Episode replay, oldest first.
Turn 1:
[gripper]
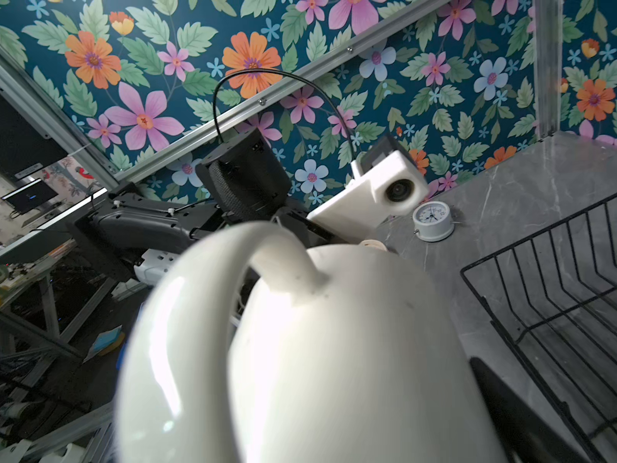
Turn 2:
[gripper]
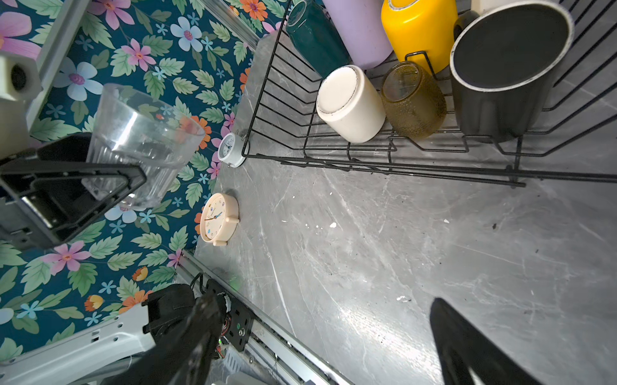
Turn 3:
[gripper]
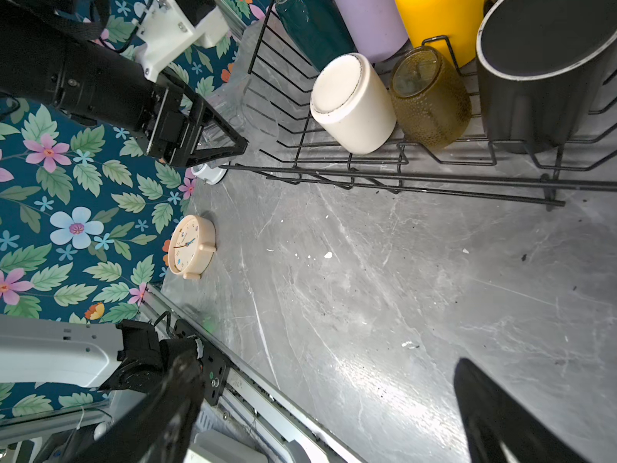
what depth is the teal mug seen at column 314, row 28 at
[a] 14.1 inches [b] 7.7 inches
a
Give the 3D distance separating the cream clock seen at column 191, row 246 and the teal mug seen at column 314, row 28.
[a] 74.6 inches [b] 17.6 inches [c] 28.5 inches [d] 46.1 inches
b
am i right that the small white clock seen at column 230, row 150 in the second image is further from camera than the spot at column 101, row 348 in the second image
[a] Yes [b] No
a
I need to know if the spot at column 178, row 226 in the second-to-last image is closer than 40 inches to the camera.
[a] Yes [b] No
a
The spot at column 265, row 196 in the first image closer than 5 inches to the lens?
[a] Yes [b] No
b
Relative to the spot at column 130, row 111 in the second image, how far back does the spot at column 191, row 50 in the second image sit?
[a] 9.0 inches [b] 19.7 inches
b
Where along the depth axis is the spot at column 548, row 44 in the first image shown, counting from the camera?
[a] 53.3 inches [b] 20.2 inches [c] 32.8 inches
b
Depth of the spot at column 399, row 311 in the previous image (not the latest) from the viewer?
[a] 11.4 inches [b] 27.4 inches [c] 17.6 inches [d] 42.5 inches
a
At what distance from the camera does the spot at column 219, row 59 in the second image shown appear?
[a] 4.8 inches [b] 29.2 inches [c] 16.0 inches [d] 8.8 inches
b
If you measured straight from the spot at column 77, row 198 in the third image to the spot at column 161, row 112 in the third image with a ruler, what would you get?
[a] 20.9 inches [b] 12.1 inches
a
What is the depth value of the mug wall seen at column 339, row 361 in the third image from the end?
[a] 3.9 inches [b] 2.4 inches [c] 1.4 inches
b
